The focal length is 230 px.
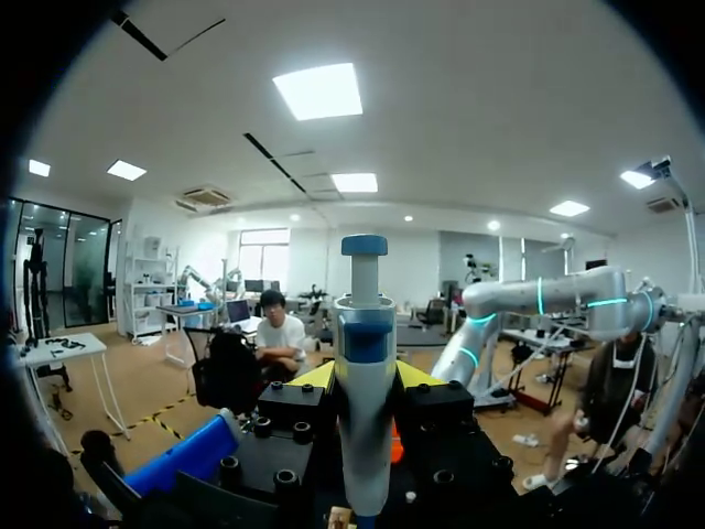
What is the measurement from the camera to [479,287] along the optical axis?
0.614 meters

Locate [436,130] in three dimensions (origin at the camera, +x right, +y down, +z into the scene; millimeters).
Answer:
(691, -1374, 1825)

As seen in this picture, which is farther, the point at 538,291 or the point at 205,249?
the point at 205,249

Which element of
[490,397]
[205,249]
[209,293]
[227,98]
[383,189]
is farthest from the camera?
[205,249]

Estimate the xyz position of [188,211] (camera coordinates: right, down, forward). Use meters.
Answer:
(-3.839, -1.428, 3.945)

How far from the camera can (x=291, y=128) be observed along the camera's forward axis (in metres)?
1.838

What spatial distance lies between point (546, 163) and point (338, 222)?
4.209m

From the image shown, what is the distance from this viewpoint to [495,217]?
3.877 m

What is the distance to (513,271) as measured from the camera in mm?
5209

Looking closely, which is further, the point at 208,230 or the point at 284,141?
the point at 208,230

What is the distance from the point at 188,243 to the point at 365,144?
450.9 centimetres

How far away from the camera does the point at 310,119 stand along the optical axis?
1.731m

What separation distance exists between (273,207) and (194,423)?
3.720 m

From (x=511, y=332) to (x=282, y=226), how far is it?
5216 millimetres

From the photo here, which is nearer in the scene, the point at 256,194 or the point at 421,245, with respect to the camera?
the point at 256,194

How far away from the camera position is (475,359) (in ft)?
1.641

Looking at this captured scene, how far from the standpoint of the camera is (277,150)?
2.224 meters

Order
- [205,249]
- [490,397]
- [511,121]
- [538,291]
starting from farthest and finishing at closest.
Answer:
1. [205,249]
2. [490,397]
3. [511,121]
4. [538,291]

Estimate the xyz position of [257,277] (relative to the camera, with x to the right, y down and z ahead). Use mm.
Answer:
(-2739, 32, 5600)

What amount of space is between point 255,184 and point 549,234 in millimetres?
6285

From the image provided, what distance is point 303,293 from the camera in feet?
15.047

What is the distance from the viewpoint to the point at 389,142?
2.136 meters

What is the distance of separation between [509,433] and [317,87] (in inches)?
123.21
